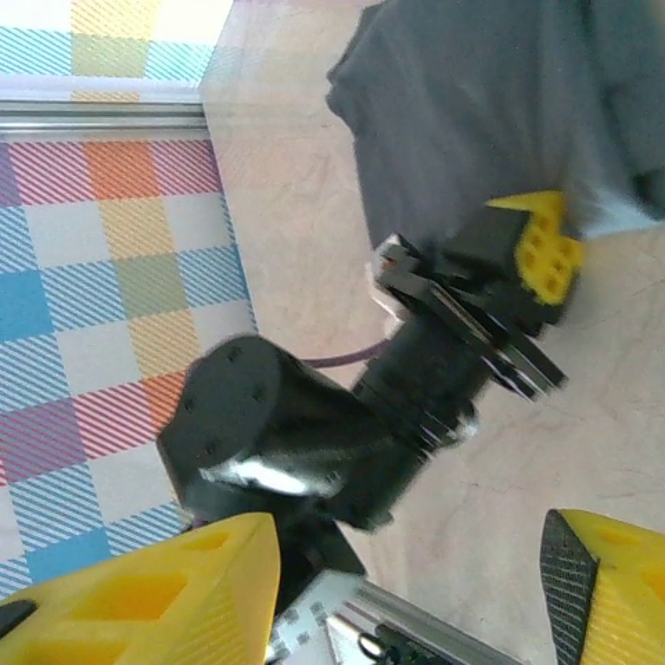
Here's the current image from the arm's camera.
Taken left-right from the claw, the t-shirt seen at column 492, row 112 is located 5 centimetres to the right.
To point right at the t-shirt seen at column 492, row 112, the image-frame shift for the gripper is up.
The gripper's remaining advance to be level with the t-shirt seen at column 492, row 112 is 28 centimetres.
